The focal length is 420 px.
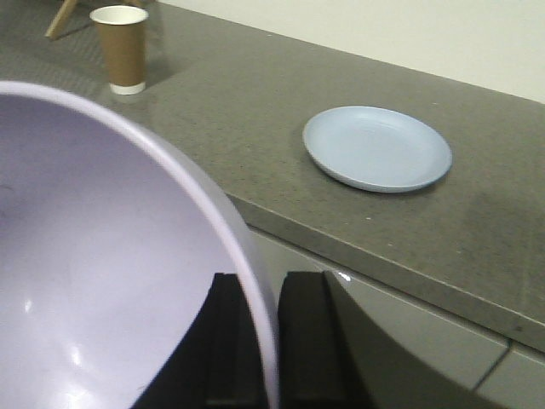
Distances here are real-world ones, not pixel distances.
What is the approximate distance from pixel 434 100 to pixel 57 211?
2.701 ft

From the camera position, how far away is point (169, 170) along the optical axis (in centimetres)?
9.6

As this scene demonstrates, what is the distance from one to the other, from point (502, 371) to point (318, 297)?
55.0 centimetres

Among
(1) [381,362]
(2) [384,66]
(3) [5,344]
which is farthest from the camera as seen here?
(2) [384,66]

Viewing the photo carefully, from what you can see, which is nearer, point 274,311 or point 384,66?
point 274,311

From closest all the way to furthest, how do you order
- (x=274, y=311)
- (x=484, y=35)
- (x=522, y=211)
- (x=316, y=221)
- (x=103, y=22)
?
(x=274, y=311) < (x=316, y=221) < (x=522, y=211) < (x=103, y=22) < (x=484, y=35)

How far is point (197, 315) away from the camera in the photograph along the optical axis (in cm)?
9.4

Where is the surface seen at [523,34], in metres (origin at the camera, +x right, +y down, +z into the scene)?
(0.501, -0.315, 0.844)

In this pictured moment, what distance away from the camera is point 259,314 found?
88mm

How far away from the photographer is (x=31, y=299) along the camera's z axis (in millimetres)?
161

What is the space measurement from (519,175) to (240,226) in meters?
0.697

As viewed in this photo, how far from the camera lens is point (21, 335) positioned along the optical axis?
15.7cm

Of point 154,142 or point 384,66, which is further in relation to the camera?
point 384,66

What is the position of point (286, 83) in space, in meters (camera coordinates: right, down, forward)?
(0.028, -0.222, 0.863)

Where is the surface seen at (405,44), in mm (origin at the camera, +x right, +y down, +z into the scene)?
(304, -336, 963)

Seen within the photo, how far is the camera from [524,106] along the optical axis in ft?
2.821

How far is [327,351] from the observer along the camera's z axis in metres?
0.084

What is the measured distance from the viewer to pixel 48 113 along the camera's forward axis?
0.121 m

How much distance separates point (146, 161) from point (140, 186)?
1.3cm

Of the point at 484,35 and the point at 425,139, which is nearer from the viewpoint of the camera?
the point at 425,139

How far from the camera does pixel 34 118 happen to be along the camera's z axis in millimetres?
122

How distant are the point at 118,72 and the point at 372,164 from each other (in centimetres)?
47.3

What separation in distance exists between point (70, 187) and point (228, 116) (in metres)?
0.608
